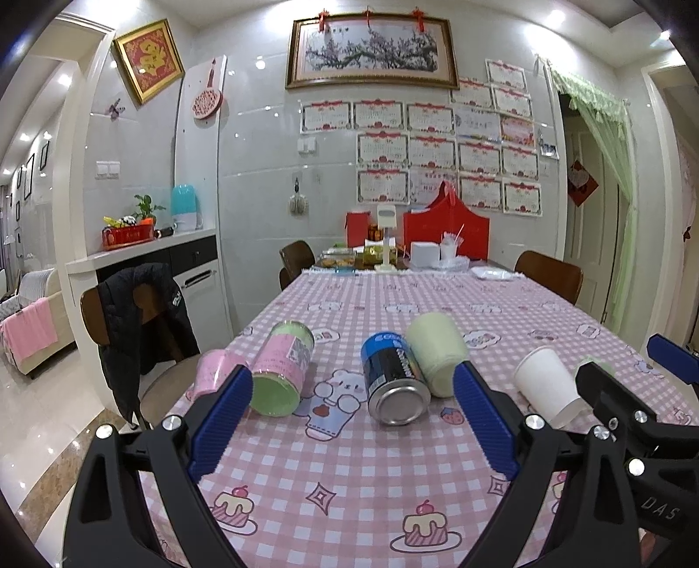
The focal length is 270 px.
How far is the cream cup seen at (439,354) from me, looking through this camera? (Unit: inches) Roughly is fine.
Approx. 11 in.
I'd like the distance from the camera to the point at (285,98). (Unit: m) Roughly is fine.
Approx. 1.20 m.
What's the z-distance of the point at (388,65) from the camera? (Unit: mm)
Approx. 1084 mm.
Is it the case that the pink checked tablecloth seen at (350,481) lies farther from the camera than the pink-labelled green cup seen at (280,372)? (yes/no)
No.
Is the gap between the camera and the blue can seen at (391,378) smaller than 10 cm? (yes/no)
No.
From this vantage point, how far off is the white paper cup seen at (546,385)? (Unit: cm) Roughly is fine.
Approx. 23 cm.
